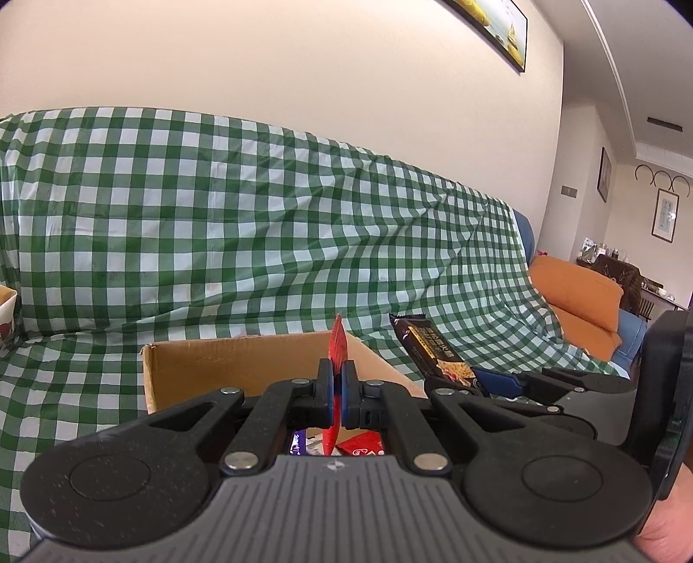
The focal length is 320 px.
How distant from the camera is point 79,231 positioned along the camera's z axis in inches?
15.48

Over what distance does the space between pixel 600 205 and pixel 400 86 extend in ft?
10.680

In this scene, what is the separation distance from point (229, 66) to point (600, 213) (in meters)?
3.880

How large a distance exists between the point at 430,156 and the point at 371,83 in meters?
0.346

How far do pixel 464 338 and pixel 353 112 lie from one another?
2.373ft

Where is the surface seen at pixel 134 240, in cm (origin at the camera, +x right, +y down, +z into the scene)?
(-34.5, -8.3, 46.5)

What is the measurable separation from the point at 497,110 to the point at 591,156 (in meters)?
1.935

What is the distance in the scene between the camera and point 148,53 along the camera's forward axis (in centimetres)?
49.3

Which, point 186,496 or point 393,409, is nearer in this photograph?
point 186,496

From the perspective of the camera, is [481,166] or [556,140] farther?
[556,140]

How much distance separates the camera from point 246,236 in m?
0.588

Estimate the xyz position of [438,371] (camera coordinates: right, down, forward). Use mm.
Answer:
(78, 64, 235)

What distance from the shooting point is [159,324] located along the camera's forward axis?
1.667 feet

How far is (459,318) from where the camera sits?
0.922 meters

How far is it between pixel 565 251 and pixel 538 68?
1.838m

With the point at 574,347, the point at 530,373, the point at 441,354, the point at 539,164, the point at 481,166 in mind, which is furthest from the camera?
the point at 539,164

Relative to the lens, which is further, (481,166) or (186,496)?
(481,166)

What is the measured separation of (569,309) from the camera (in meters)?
1.045

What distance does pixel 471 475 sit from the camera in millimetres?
52

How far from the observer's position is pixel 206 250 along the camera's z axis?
1.781 ft

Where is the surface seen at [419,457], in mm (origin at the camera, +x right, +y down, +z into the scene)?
(17, 36, 60)

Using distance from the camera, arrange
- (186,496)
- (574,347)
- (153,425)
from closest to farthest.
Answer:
(186,496), (153,425), (574,347)

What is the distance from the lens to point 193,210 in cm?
53.2
